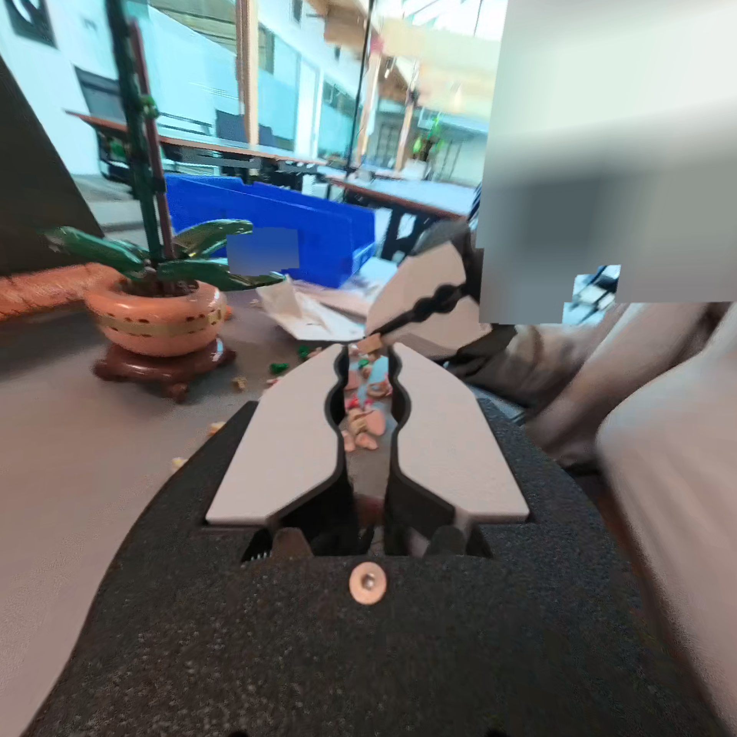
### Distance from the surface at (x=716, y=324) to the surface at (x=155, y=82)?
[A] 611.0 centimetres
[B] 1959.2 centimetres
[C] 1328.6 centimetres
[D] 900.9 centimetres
[A] 611.0 centimetres

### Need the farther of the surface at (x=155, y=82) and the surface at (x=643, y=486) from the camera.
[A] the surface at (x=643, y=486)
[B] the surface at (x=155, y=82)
[B] the surface at (x=155, y=82)

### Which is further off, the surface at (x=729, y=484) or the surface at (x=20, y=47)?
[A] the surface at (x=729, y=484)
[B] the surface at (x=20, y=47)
[B] the surface at (x=20, y=47)

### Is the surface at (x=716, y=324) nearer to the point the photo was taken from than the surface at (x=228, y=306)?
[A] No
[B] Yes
[B] Yes

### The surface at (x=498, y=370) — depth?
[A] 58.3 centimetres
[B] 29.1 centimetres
[B] 29.1 centimetres

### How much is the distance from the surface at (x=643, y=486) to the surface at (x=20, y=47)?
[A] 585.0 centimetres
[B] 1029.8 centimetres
[A] 585.0 centimetres

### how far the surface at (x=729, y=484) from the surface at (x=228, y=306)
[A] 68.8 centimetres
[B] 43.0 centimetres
[B] 43.0 centimetres

